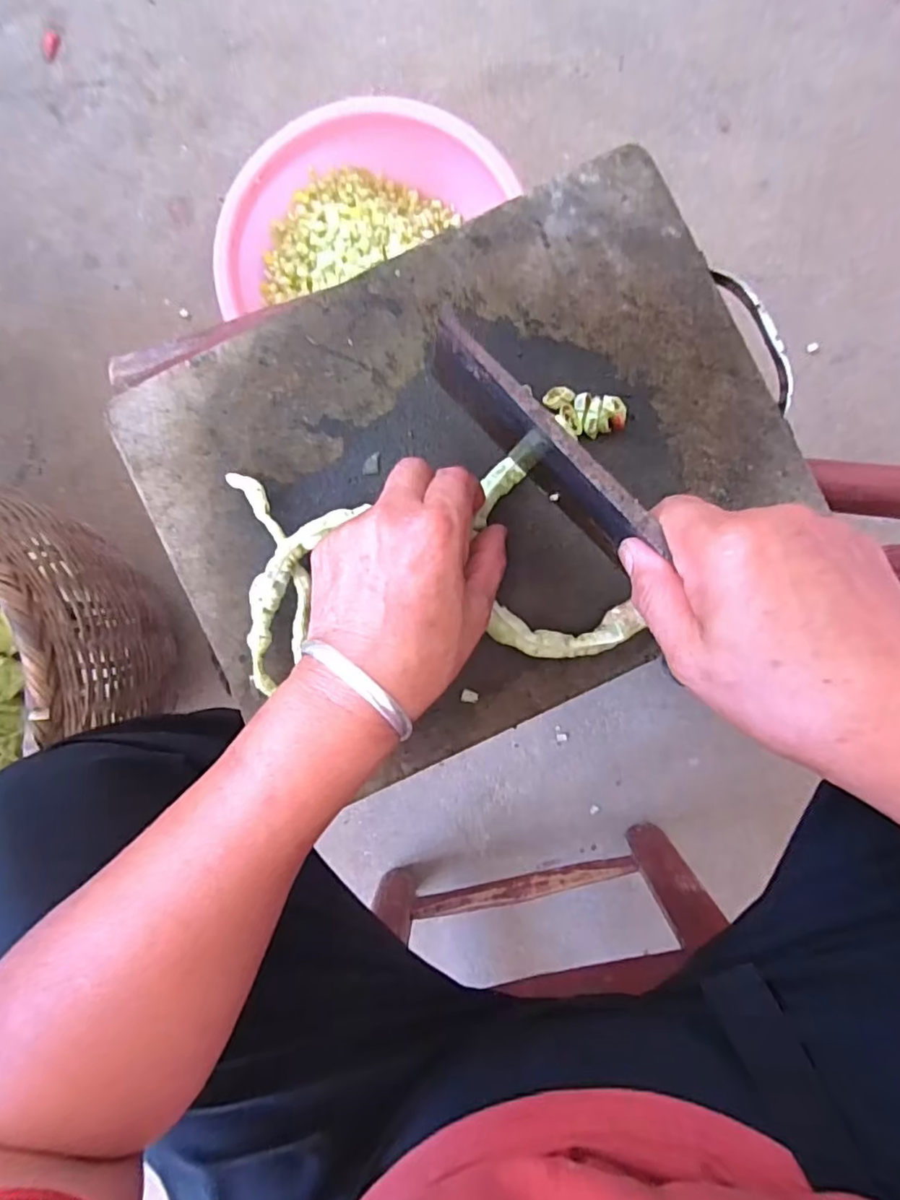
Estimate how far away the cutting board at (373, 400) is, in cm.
33.7
